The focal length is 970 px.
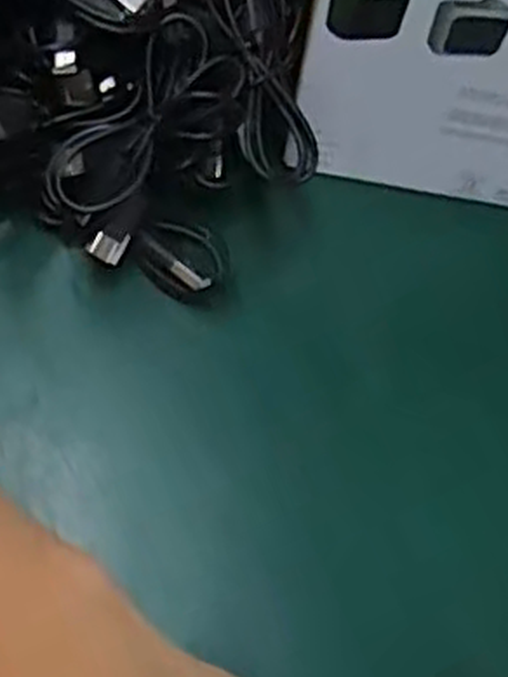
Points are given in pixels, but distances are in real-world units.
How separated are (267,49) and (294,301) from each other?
8.6 centimetres

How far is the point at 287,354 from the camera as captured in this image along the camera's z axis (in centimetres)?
34.3

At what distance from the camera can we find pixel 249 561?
323 millimetres

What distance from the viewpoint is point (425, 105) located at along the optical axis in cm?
32.7

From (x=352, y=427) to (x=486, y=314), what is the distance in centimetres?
6.5

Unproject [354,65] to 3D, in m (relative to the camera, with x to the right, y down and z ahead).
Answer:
(0.032, -0.087, 0.315)

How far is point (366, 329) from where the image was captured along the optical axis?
0.347 meters

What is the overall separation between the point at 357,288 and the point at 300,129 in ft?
0.200

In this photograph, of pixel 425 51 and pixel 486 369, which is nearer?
pixel 425 51

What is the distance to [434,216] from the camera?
0.362 metres

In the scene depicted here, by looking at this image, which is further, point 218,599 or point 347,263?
point 347,263

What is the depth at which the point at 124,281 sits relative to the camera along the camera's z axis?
34.4 cm

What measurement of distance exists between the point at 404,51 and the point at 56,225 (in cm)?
13.4

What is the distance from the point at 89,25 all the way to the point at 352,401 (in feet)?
0.501

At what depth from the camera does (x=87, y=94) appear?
34.5 centimetres

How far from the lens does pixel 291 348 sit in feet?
1.128

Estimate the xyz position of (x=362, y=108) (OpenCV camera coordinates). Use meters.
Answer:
(0.037, -0.078, 0.335)

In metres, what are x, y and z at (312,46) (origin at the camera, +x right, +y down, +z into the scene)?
(0.018, -0.092, 0.310)

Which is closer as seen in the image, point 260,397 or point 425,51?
point 425,51

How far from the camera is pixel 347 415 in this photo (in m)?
0.341
